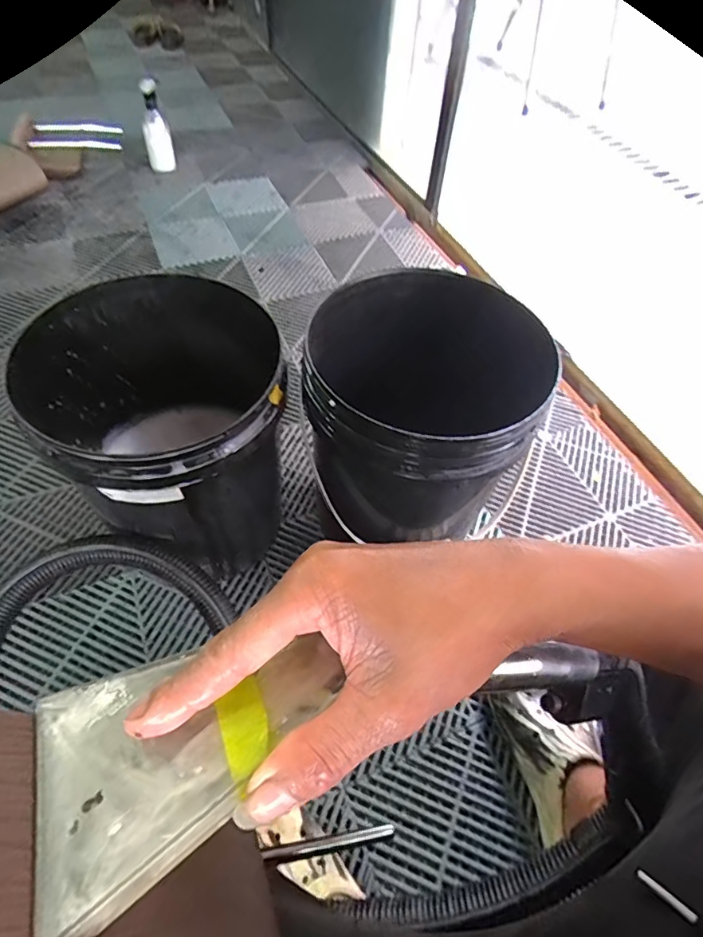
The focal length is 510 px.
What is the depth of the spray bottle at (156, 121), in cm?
146.7
